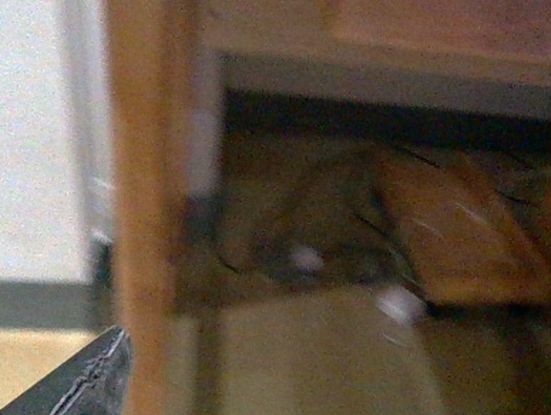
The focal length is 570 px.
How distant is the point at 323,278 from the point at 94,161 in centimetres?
50.4

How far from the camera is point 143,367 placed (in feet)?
1.782

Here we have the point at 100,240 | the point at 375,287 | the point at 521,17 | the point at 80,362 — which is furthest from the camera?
the point at 375,287

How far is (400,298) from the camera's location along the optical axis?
105.3 centimetres

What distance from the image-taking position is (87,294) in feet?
2.861

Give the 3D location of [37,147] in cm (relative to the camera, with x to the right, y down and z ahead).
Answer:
(-29.7, -7.4, 72.9)

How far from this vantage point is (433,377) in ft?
3.070

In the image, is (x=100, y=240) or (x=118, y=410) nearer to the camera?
(x=118, y=410)

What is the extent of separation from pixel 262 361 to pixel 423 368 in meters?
0.276

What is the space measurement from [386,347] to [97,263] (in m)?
0.503

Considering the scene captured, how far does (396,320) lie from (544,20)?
77.4cm

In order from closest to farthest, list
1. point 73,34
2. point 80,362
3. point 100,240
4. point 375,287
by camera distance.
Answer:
1. point 80,362
2. point 73,34
3. point 100,240
4. point 375,287

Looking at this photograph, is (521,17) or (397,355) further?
(397,355)

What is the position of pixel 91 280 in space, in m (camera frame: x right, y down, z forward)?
(-0.276, 0.110, 0.867)

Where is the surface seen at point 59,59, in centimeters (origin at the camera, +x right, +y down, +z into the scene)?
(-24.7, -16.8, 66.9)

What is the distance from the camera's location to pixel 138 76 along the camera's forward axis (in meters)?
0.377

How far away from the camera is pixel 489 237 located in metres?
1.166

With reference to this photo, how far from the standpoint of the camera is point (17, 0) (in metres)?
0.628

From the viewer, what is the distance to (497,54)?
1.146ft

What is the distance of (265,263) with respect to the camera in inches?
44.39

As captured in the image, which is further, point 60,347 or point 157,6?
point 60,347

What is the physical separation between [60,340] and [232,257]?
35.7 cm

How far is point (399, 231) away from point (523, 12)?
2.959 ft
